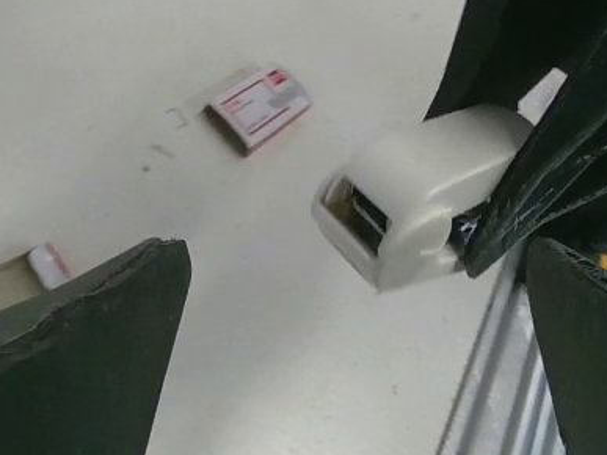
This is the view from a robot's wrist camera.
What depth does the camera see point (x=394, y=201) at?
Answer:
The camera is 14.4 cm from point (x=394, y=201).
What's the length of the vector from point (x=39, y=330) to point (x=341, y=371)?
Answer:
It comes to 27.7 cm.
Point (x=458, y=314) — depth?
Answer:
It's about 41.6 cm away.
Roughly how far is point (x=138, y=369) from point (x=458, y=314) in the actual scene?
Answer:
I'd say 32.3 cm.
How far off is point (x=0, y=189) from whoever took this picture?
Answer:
It's 30.6 cm away.
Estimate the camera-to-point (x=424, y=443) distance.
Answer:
Point (x=424, y=443) sits about 36.3 cm away.
